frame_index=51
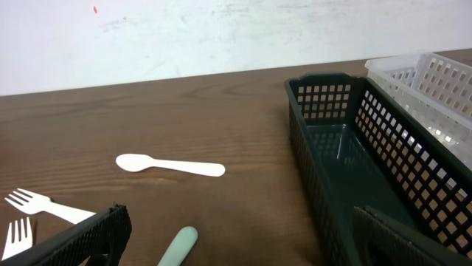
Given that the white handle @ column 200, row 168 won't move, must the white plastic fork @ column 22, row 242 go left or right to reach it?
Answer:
Right
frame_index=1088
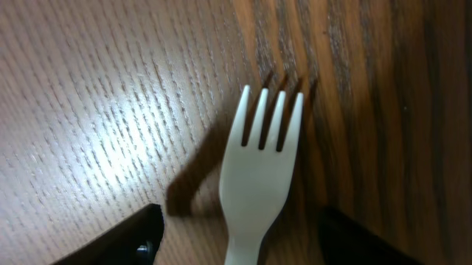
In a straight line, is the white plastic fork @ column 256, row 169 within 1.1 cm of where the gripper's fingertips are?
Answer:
No
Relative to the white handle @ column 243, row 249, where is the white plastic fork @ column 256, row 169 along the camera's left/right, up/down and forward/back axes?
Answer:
Right by 0.5 cm; up by 3.5 cm; back by 0.9 cm
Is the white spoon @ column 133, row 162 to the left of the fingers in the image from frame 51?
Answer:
Yes
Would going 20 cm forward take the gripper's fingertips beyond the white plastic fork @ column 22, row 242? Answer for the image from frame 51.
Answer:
Yes
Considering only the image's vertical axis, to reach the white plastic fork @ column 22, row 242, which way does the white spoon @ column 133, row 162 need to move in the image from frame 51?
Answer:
Down
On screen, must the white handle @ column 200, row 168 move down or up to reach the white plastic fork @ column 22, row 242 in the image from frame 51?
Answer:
Down
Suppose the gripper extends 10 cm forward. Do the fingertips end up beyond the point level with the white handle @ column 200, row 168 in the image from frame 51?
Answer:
No
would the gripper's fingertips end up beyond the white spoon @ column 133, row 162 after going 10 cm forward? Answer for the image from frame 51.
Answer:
No
